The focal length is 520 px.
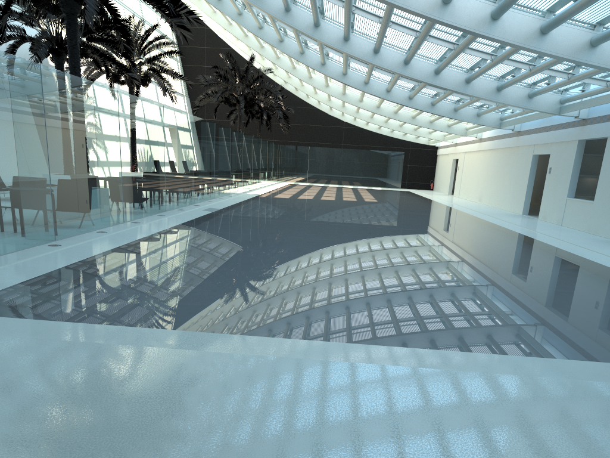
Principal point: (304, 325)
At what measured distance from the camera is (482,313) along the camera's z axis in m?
5.88

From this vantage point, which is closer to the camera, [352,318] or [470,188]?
[352,318]

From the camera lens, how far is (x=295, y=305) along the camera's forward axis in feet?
18.9

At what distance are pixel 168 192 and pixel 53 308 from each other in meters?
9.65

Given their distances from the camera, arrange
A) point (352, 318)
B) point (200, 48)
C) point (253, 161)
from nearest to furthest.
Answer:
point (352, 318)
point (253, 161)
point (200, 48)

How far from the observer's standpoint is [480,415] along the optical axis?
329 cm

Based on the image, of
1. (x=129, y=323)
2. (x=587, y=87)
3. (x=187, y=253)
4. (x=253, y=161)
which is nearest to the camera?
(x=129, y=323)

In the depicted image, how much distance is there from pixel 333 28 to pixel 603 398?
14.9 meters

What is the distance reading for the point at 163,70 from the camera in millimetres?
21765

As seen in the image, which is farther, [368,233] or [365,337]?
[368,233]

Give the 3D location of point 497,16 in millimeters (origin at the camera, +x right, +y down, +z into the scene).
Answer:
(3515, -5636, 9473)

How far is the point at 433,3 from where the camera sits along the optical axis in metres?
9.66

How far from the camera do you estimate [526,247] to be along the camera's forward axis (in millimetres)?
11501

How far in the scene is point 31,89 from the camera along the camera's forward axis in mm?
7600

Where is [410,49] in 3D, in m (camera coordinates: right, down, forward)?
(2.84, -7.40, 13.94)

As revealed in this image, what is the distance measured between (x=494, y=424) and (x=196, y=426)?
179 centimetres

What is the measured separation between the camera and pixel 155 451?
268 centimetres

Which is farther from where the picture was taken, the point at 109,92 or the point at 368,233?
the point at 368,233

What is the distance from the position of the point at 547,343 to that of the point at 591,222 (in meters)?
11.9

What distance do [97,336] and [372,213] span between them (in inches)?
575

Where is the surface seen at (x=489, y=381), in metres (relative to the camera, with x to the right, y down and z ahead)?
(1.37, 0.41, 3.85)

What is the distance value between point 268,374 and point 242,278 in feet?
11.1

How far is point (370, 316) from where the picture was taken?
5.50 metres
